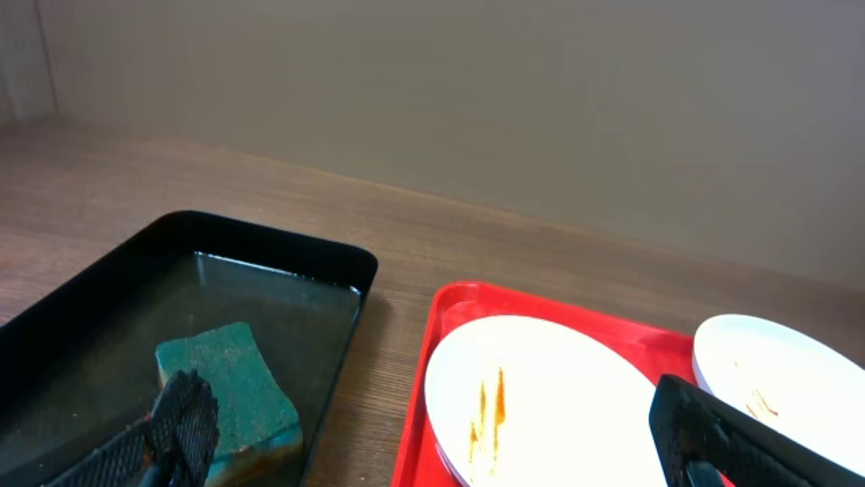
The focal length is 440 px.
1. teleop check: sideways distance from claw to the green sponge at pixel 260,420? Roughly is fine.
My estimate is 9 centimeters to the left.
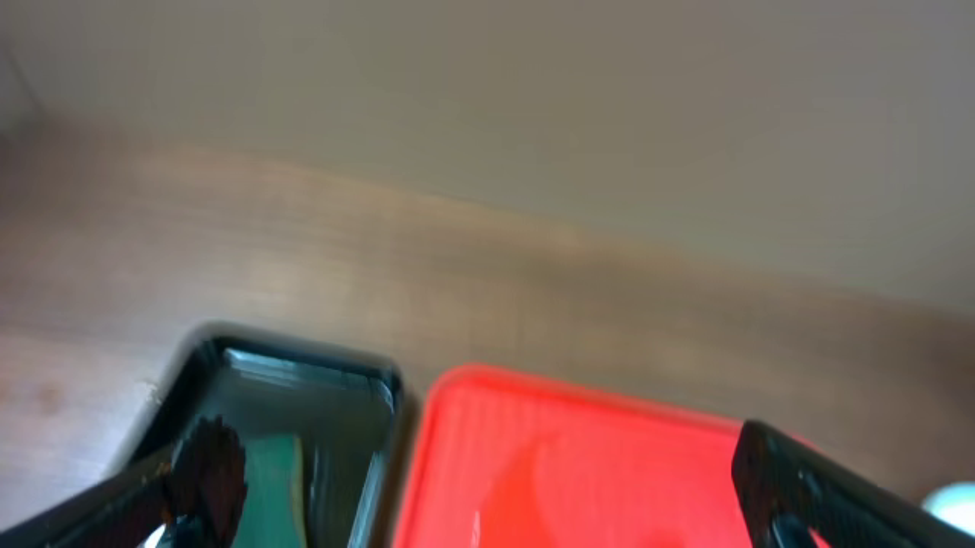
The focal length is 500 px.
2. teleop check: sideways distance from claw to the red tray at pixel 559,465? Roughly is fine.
My estimate is 6 centimeters to the right.
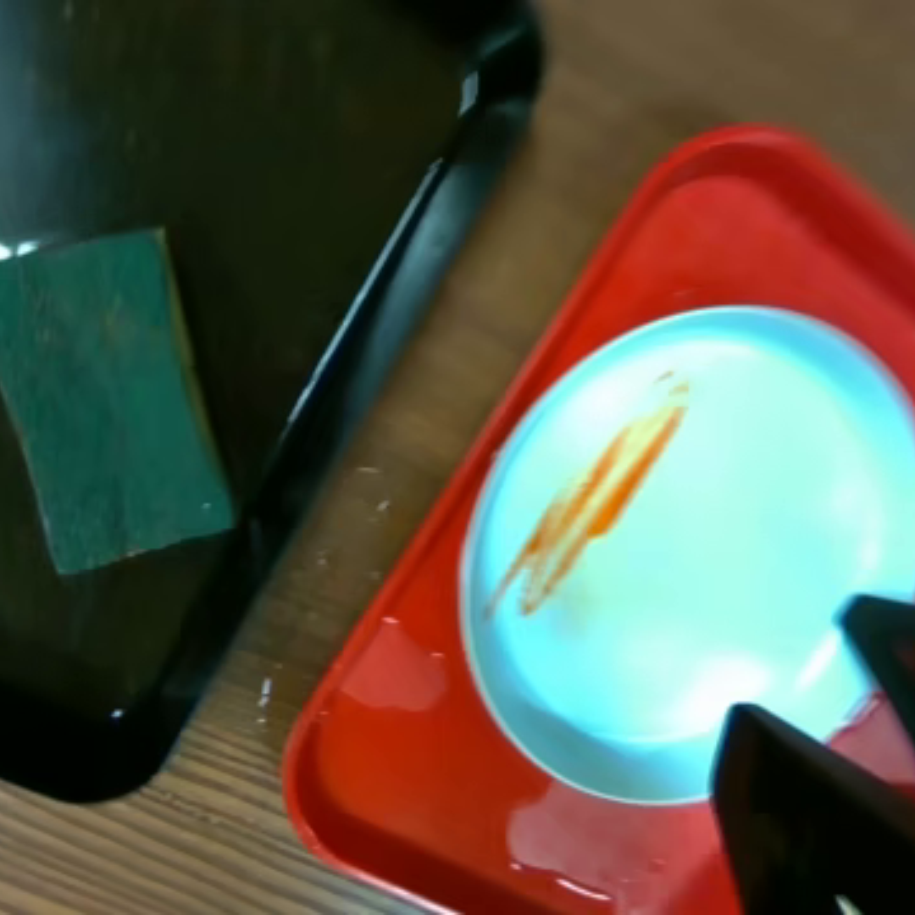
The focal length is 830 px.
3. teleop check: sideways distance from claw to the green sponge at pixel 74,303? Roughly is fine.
My estimate is 7 centimeters to the left.
